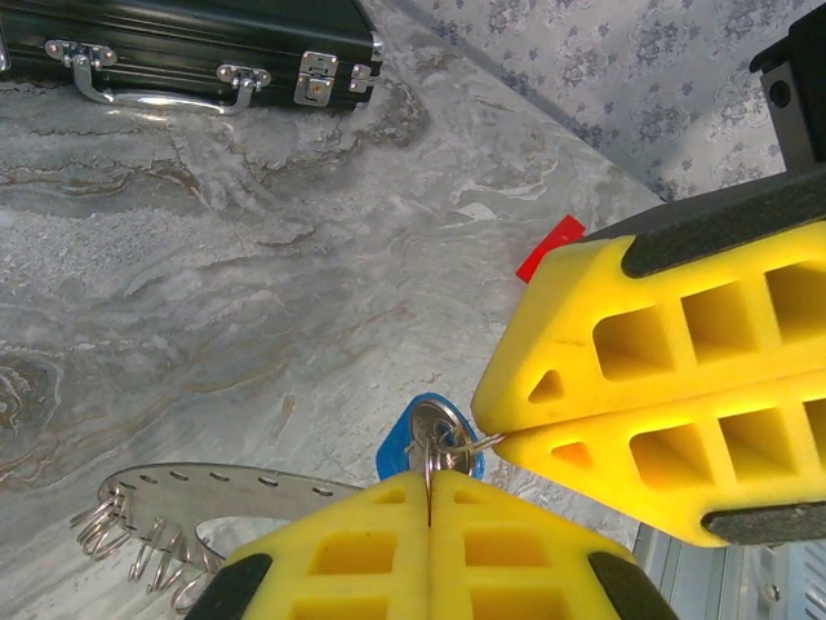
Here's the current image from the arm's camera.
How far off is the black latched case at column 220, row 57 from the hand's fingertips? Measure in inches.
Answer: 13.5 inches
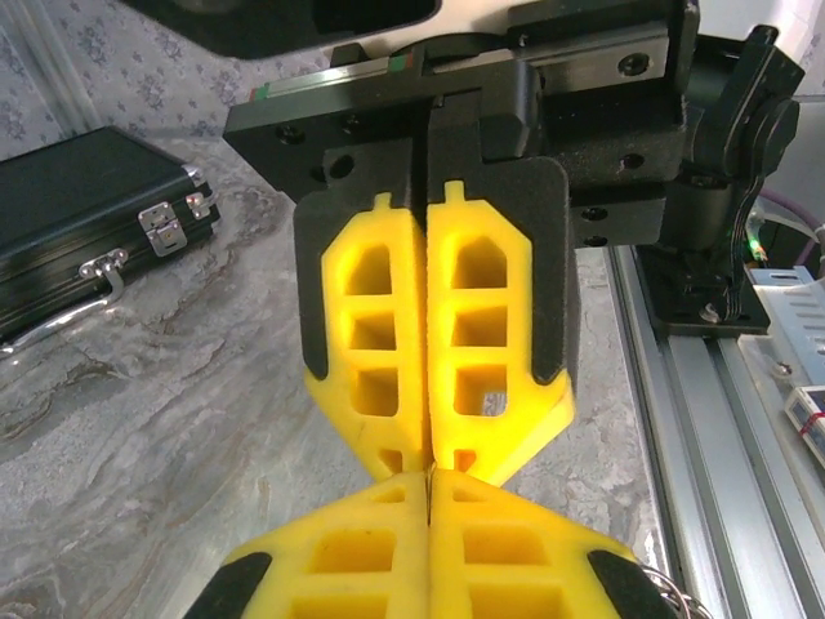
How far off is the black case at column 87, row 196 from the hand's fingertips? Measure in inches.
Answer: 16.6 inches
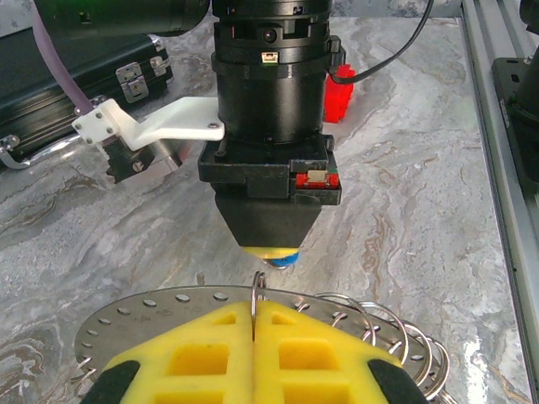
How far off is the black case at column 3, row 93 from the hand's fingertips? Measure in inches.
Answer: 14.7 inches
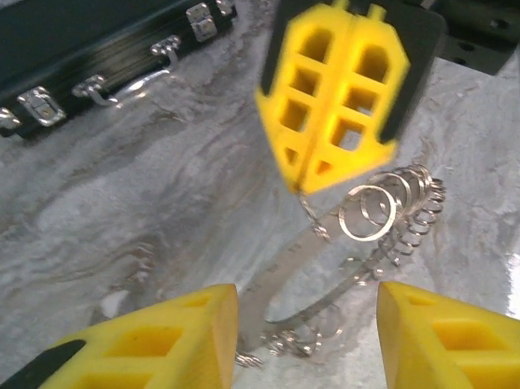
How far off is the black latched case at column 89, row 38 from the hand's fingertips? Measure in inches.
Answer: 16.1 inches
